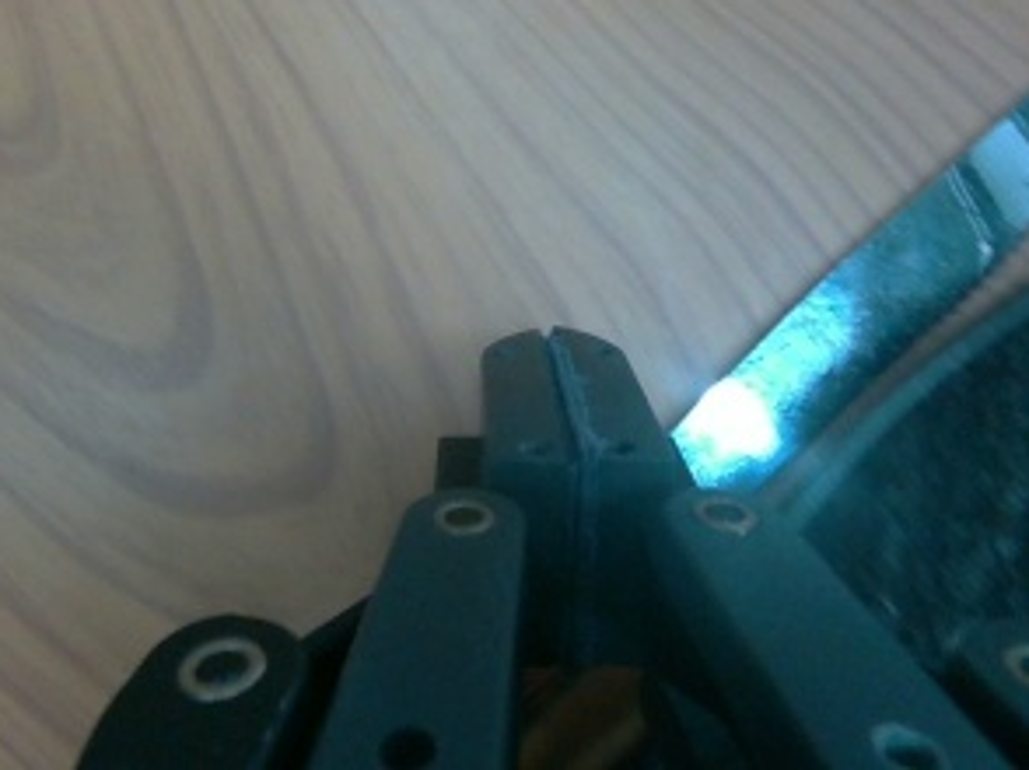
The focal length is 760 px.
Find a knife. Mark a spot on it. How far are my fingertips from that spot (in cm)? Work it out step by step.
Where the fingertips would meet: pixel (534, 407), depth ≈ 11.2 cm
Knife: pixel (943, 243), depth ≈ 10.8 cm
Ahead = object depth − fingertip depth = 10.8 − 11.2 = -0.4 cm
Right of the fingertips ≈ 5.8 cm
Down from the fingertips ≈ -2.4 cm
Total distance = √(ahead² + right² + down²) = √((-0.4)² + 5.8² + (-2.4)²) = 6.3 cm
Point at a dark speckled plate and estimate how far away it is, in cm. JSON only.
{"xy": [1013, 498], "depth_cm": 8.0}
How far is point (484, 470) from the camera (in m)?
0.077
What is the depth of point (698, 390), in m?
0.110
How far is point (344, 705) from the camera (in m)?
0.051
